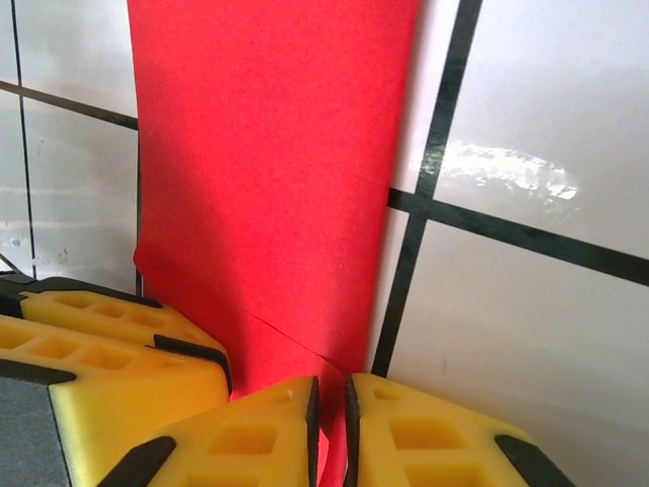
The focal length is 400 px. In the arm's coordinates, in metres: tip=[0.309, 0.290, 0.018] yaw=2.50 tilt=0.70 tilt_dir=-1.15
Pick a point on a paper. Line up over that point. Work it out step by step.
Paper: at (270, 162)
Going straight down, the gripper lands at: (342, 388)
Error right in the picture ≈ -0.020 m
Error up in the picture ≈ 0.055 m
Picture right, in the arm's axes = (cos(yaw), sin(yaw)) = (cos(2.50), sin(2.50)) = (-0.801, 0.598)
Picture up, in the arm's axes = (-sin(yaw), cos(yaw)) = (-0.598, -0.801)
Move = error right · picture right + error up · picture up = -0.020 · (-0.801, 0.598) + 0.055 · (-0.598, -0.801) = (-0.017, -0.056) m
Target = tip + move = (0.309, 0.290) + (-0.017, -0.056) = (0.292, 0.234) m
Distance to move = √((-0.017)² + (-0.056)²) = 0.059 m
Lined up to begin with (within 0.02 m)? 0.059 ≥ 0.02, so no
